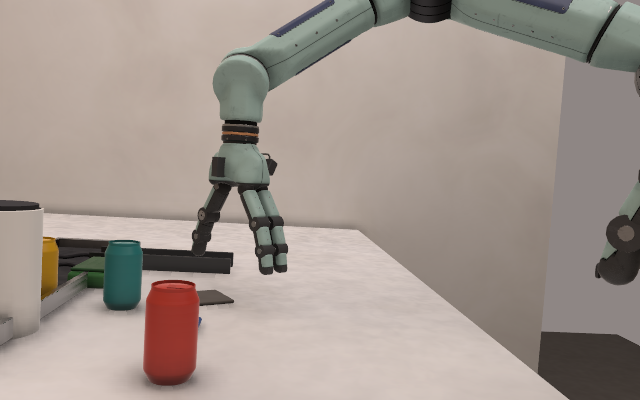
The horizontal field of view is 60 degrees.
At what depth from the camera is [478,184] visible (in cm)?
214.2

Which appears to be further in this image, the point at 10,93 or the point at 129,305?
the point at 10,93

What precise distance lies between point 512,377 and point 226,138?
0.53 meters

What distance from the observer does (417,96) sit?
2.10 meters

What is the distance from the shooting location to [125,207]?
204.0cm

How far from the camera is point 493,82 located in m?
2.12

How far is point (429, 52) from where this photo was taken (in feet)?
6.87

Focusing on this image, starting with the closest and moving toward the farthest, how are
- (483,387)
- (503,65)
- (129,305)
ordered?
(483,387)
(129,305)
(503,65)

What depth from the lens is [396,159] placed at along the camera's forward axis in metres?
2.11

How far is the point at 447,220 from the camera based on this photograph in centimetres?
214.1

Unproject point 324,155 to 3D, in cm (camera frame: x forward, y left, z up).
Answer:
(208.6, -1.7, 16.6)

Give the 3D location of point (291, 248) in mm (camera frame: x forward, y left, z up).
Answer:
(1540, 78, -134)

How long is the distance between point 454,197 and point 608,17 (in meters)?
1.35

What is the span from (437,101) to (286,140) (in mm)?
587

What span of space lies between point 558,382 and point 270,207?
93.52 inches

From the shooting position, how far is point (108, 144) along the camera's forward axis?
2020mm

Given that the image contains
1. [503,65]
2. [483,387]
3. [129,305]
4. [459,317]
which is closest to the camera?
[483,387]

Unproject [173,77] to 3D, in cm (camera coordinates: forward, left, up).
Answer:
(202.3, 53.0, 44.3)

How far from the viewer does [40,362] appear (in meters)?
0.61

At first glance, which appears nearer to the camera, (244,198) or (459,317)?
(244,198)

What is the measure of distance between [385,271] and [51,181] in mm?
1353

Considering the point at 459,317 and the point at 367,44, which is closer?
the point at 459,317

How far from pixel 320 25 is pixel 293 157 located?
1205 millimetres
